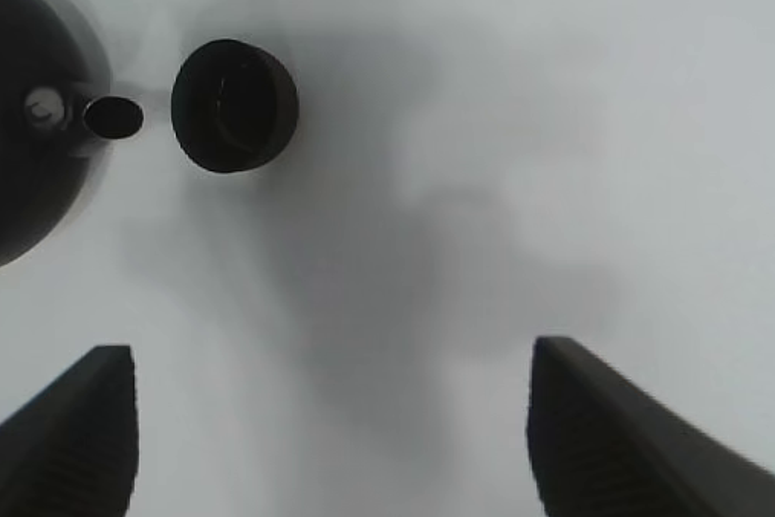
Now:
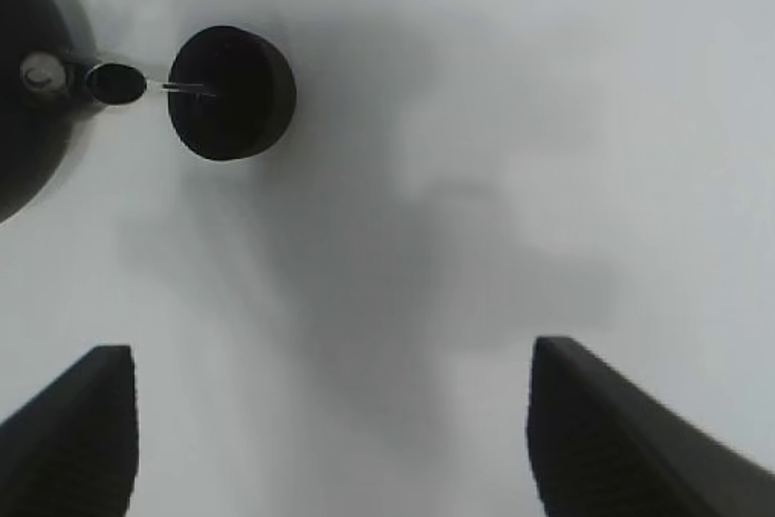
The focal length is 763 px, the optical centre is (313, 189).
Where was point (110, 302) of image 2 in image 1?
[115, 315]
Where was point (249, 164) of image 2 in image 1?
[253, 176]
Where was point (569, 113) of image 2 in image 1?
[566, 120]
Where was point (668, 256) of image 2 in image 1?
[667, 258]
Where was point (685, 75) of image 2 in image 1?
[679, 81]
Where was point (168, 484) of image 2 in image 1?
[174, 497]
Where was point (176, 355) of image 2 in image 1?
[181, 367]
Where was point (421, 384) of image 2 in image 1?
[424, 391]
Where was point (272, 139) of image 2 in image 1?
[275, 151]
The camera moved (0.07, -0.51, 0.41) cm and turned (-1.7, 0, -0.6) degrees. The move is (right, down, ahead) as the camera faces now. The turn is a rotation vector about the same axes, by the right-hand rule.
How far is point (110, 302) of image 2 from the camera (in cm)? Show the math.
Same point in image 1: (115, 315)
Lens distortion: small
Corrected for the turn = (115, 315) rotated by (1.7, 0, 0.6) degrees = (115, 290)
Shift in y = 290 − 302 = -12 px
Pixels from centre = 290 − 189 = 101 px
Depth = (focal length × move down − pixels from centre × move ahead) / shift = (763 × (-0.51) − 101 × 0.41) / (-12) = (-389.13 − 41.41) / (-12) = -430.54 / (-12) = 35.9 cm
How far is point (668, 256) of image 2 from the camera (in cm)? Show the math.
Same point in image 1: (667, 258)
Lens distortion: small
Corrected for the turn = (667, 258) rotated by (1.7, 0, 0.6) degrees = (666, 239)
Shift in y = 239 − 256 = -17 px
Pixels from centre = 239 − 189 = 50 px
Depth = (focal length × move down − pixels from centre × move ahead) / shift = (763 × (-0.51) − 50 × 0.41) / (-17) = (-389.13 − 20.5) / (-17) = -409.63 / (-17) = 24.1 cm
